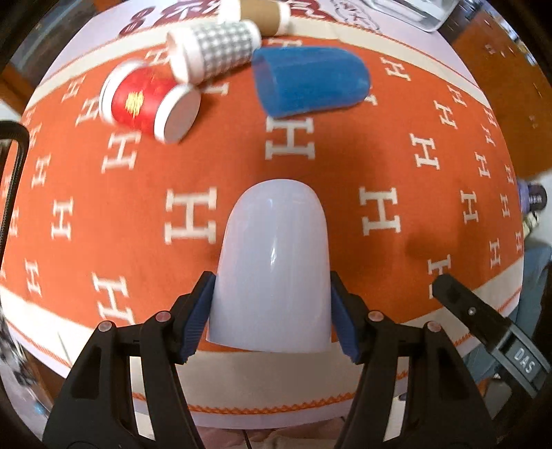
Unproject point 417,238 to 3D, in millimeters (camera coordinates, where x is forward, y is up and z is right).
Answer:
(186, -23, 156)

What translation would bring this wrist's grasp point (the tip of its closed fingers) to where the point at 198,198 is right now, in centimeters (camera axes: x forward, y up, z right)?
(4.4, 5.1, -6.2)

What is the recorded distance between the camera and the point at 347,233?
180 mm

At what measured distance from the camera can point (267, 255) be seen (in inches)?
3.64

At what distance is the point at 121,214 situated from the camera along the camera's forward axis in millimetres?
165

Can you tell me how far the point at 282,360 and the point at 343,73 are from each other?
262mm

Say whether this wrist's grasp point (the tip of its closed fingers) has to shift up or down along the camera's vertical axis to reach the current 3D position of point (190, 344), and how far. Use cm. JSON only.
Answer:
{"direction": "down", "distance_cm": 1.9}

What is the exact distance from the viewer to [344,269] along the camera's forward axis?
0.573 feet

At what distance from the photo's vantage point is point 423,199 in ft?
0.64

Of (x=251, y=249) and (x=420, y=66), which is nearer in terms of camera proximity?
(x=251, y=249)

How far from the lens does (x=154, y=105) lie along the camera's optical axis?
129 mm

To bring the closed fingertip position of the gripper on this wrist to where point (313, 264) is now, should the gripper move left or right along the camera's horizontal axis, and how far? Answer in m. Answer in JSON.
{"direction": "right", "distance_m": 0.020}

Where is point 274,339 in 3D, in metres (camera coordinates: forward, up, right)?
(0.083, -0.055, 0.001)

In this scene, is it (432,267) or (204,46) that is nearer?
(204,46)

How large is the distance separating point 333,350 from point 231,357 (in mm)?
93

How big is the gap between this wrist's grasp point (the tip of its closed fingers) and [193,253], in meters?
0.07

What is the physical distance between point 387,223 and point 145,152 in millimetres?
249

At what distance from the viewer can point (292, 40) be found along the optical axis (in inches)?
8.54

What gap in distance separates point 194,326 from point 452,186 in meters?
0.31

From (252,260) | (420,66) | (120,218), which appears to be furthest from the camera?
(420,66)

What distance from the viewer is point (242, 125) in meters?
0.19

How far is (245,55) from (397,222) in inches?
9.15

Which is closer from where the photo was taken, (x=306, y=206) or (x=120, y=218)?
(x=306, y=206)

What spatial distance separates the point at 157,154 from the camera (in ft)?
0.58

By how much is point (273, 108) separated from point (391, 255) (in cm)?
17.6

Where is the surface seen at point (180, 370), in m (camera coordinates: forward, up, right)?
(0.147, -0.144, -0.085)

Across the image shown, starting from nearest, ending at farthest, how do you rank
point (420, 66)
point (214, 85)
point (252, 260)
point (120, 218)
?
point (252, 260) < point (120, 218) < point (214, 85) < point (420, 66)
